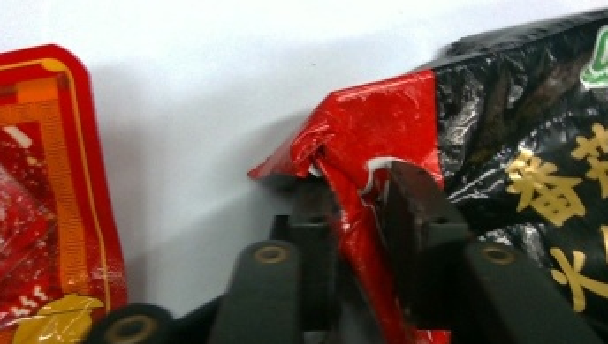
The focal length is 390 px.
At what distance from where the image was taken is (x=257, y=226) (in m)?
0.109

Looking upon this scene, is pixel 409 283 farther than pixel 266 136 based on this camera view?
No

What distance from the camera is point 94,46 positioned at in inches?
4.82

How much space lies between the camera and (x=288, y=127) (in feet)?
0.395

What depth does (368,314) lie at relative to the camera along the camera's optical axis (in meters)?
0.093

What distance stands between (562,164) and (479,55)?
0.114ft

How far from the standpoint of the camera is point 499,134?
94 mm

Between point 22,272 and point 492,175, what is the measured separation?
0.111 meters

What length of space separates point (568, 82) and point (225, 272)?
10.4cm

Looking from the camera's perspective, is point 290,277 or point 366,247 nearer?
point 290,277

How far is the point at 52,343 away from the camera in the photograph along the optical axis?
0.273 feet

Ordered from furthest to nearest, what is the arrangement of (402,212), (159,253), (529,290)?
(159,253) > (402,212) > (529,290)

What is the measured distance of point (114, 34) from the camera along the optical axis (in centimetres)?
12.5

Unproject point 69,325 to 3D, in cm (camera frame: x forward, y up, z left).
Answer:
(8.5, -3.4, 5.1)

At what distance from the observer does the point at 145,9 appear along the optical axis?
0.424ft

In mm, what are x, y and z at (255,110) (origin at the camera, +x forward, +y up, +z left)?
(121, 19, 15)

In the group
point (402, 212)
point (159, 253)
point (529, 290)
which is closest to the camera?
point (529, 290)

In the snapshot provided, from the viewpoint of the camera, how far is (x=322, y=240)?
2.92 inches

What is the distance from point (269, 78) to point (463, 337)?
0.093m

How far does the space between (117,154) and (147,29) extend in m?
0.044

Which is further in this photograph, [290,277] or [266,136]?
[266,136]

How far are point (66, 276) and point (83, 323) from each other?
11 millimetres

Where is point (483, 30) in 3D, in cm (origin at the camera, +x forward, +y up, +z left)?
(14.5, 5.4, -6.9)
